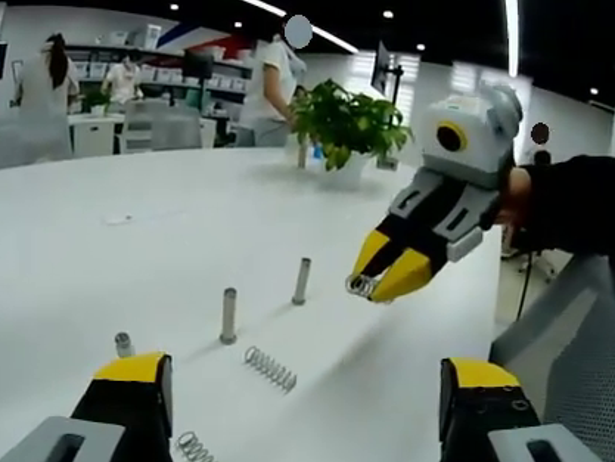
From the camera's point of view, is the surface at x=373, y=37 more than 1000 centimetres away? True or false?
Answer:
False.
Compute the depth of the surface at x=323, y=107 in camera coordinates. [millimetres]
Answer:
~882 millimetres.
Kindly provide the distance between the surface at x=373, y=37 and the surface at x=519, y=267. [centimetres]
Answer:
~469.9 centimetres.
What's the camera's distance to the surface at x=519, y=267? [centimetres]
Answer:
~280.7 centimetres.
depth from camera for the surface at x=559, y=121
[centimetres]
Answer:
~357.1 centimetres.
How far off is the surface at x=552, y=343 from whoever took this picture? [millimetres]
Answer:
~233 millimetres.
